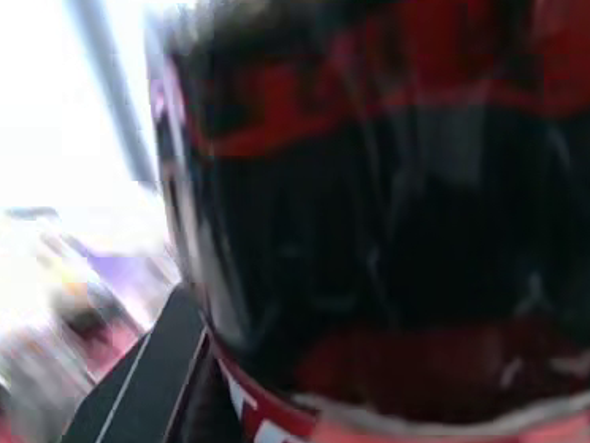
### So how far away from us is the spot at pixel (168,367) in this picture? Reply in plain English.
Around 6.8 cm.

### the spot at pixel (208,423) further than 3 cm from cam
True or false?
True.

### The spot at pixel (344,432) is how far from the spot at pixel (168,367)? Reply in plain English.
My estimate is 2.1 cm.

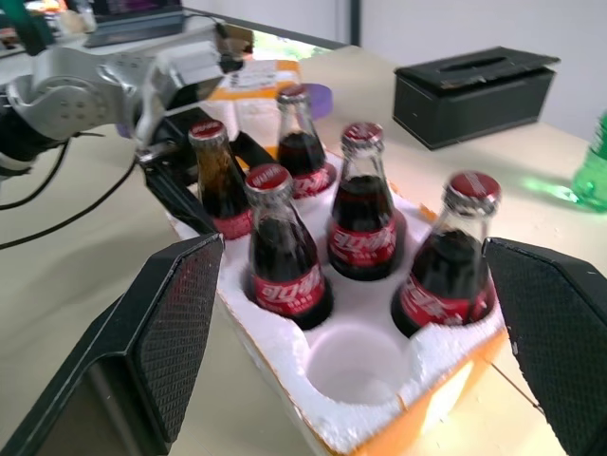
### So how far away from us is the spot at pixel (224,169) in this picture? Reply in plain English.
Around 28.3 cm.

### the spot at pixel (276,180) further than 10 cm from cam
True or false?
True.

### The spot at pixel (363,134) is how far from the spot at pixel (417,254)? Reply in plain English.
My estimate is 8.4 cm.

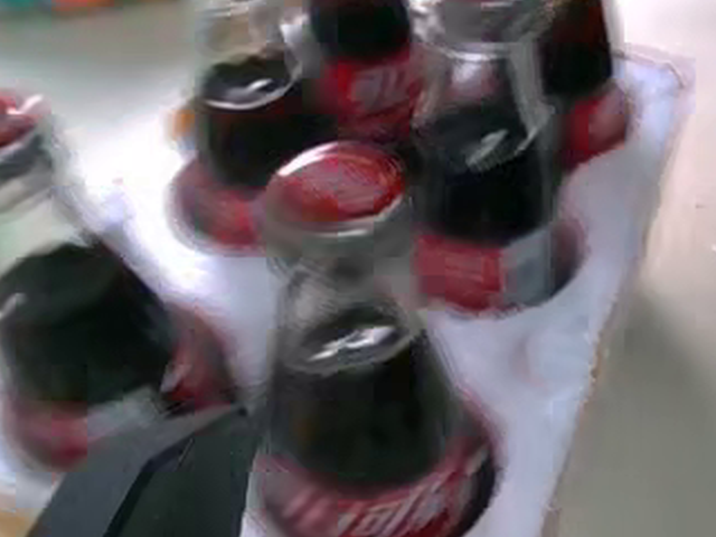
### So how far away from us is the spot at pixel (502,390) in this picture? Reply in plain English.
Around 24.7 cm.

### the spot at pixel (97,359) further than 12 cm from cam
True or false?
True.

### The spot at pixel (502,390) is how far from the spot at pixel (97,359)? Reply in plain English.
My estimate is 10.7 cm.

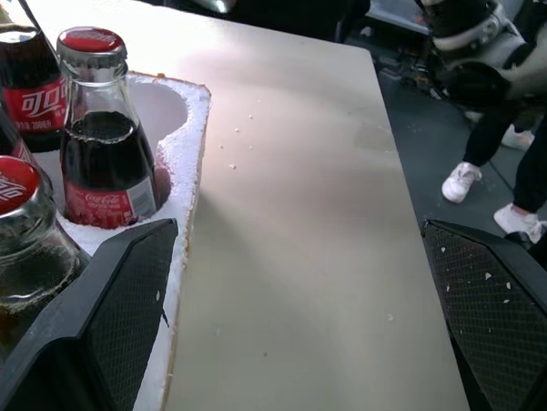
### So how far away from us is the spot at pixel (65,167) in this picture? Reply in plain English.
Around 18.1 cm.

### the spot at pixel (113,401) further than 3 cm from cam
True or false?
True.

### The spot at pixel (1,137) is how far from the spot at pixel (113,401)? Reply in plain English.
My estimate is 18.7 cm.

